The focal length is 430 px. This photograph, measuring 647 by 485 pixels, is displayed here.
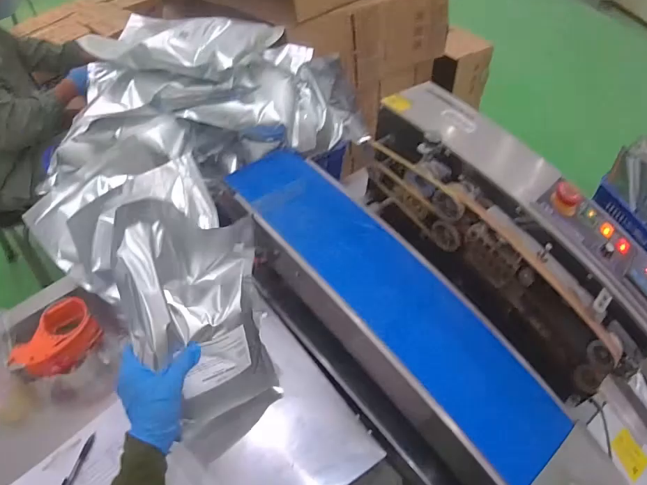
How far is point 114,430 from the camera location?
0.542 m

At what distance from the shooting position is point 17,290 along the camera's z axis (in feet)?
4.230

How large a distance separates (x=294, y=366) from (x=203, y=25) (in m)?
0.596

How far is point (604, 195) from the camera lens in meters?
1.349

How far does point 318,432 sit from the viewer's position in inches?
23.21

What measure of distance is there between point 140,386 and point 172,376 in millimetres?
39

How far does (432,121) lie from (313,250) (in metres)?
0.268

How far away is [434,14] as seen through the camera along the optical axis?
124.6cm

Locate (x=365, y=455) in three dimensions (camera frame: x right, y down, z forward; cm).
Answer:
(7.2, 30.8, 57.5)

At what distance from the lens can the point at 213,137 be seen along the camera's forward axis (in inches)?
30.69

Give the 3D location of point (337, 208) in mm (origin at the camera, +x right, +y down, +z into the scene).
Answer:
(21, -52, 657)

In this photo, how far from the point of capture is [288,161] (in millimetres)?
729

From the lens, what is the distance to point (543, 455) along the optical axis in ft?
1.453

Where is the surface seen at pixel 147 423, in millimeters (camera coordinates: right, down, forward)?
(-187, 196, 408)

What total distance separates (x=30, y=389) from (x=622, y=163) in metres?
1.784

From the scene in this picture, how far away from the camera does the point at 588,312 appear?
18.69 inches

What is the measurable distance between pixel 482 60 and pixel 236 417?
65.41 inches

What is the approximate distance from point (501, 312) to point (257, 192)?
443 mm
